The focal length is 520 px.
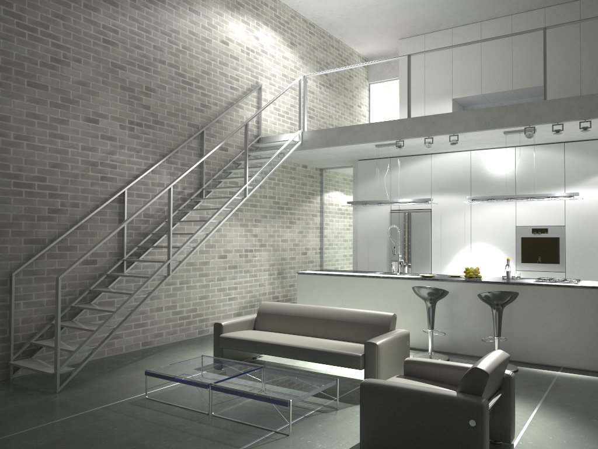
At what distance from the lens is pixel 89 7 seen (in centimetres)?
639

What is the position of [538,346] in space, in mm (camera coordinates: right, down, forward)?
(2889, 1478, 6256)

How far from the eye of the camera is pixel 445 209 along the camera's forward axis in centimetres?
885

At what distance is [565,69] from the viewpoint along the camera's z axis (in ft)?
32.1

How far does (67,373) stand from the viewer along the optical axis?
5768 millimetres

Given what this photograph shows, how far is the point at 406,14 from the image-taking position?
408 inches

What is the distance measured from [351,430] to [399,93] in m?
9.00

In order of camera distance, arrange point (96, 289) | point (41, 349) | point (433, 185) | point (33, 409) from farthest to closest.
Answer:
point (433, 185)
point (96, 289)
point (41, 349)
point (33, 409)

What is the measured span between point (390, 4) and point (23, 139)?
23.7 feet

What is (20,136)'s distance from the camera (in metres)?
5.67

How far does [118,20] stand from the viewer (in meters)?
6.75

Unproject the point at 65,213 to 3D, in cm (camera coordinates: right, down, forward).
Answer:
(-275, -13, 610)

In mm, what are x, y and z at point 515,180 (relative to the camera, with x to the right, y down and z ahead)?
(3441, -692, 8236)

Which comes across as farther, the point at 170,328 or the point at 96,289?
the point at 170,328

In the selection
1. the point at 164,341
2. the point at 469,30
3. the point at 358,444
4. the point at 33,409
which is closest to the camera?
the point at 358,444

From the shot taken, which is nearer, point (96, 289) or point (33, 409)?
point (33, 409)

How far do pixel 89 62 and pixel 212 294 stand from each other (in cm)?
378

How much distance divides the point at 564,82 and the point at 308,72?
491 cm

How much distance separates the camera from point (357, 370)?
19.5 ft

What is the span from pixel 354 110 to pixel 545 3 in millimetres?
4436

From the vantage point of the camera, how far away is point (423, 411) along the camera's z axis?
3.29m

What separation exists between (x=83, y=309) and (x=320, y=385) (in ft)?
10.9

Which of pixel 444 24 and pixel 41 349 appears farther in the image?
pixel 444 24
